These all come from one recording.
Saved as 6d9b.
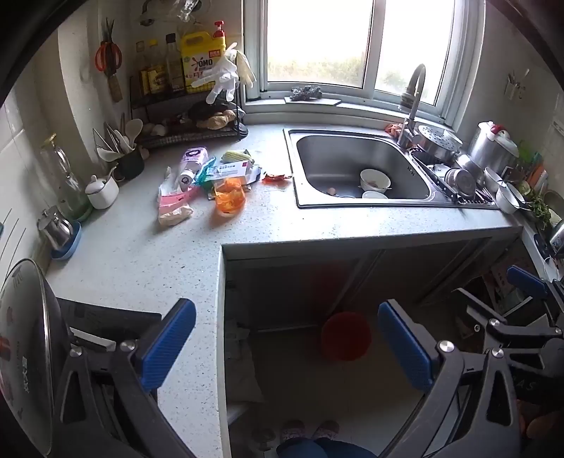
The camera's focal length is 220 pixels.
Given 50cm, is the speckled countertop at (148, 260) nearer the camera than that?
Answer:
Yes.
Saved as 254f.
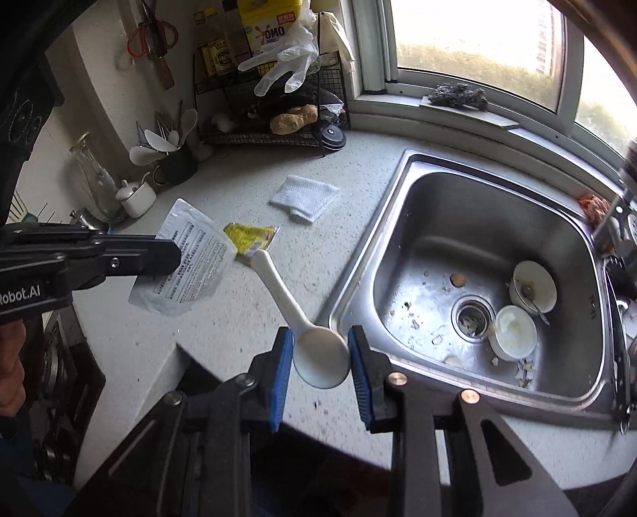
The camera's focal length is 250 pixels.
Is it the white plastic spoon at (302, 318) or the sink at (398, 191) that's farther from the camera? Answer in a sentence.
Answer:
Of the pair the white plastic spoon at (302, 318) and the sink at (398, 191), the one farther out is the sink.
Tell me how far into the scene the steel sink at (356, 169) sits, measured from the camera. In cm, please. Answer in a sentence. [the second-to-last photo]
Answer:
From where the picture was taken, the steel sink at (356, 169) is about 78.6cm away.
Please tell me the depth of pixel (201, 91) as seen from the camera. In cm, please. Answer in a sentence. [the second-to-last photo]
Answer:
The image puts pixel (201, 91) at a depth of 51.4cm.
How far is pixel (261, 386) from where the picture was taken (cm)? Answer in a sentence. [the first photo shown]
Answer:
The depth of pixel (261, 386) is 80.4cm.
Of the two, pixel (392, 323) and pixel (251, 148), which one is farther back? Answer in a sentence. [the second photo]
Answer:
From the camera's viewpoint, the farther of pixel (392, 323) and pixel (251, 148) is pixel (251, 148).
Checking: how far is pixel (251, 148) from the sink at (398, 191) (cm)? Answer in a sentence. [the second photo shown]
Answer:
The real-world distance between pixel (251, 148) and the sink at (398, 191) is approximately 37.2cm.
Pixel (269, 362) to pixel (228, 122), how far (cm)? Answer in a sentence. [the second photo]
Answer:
The distance of pixel (269, 362) from pixel (228, 122) is about 58.7cm.
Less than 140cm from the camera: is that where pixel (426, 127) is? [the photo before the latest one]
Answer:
Yes.
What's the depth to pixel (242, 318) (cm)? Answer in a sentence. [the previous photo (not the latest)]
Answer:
Seen from the camera, pixel (242, 318) lies at a depth of 73.4cm.
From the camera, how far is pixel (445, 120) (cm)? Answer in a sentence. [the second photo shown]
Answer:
The distance from the camera to pixel (445, 120) is 36.9cm.
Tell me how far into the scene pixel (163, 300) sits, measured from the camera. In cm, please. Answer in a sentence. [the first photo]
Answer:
In camera coordinates, pixel (163, 300) has a depth of 30.4cm.
